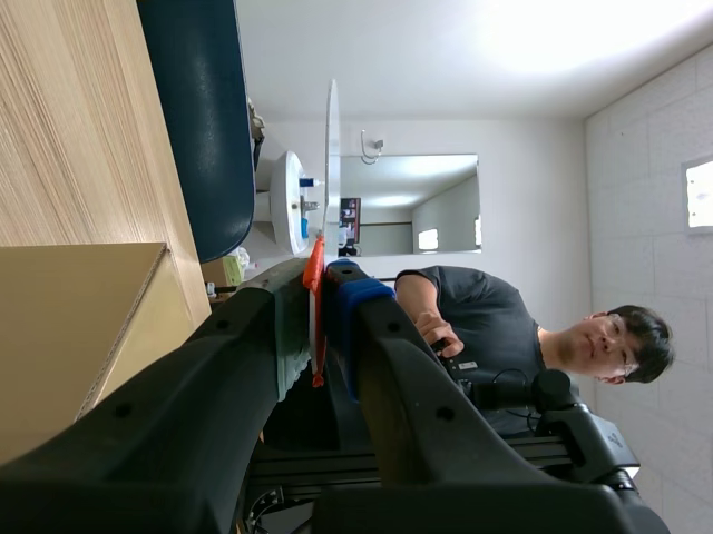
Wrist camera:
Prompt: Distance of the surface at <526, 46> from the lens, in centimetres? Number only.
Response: 175.2

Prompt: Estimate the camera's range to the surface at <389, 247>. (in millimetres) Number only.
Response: 2780

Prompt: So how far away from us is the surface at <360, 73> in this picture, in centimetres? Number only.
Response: 196.9

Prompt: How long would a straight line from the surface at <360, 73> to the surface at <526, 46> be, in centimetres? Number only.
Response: 70.9

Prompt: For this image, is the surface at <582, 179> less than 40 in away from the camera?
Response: Nope

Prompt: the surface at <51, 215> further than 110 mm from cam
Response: Yep

